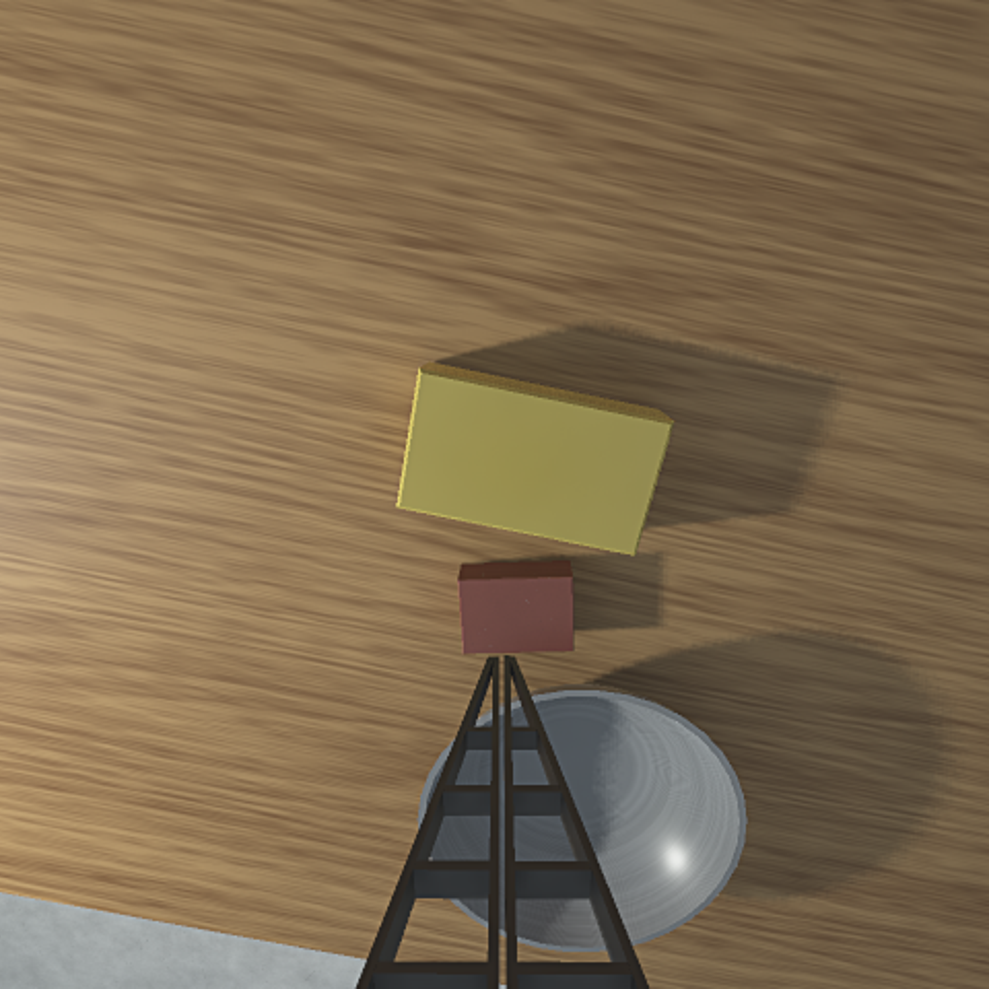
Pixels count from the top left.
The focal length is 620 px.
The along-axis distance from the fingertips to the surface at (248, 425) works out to 11 cm.
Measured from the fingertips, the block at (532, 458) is 8 cm away.
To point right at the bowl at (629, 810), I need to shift 6 cm to the right and 15 cm down.
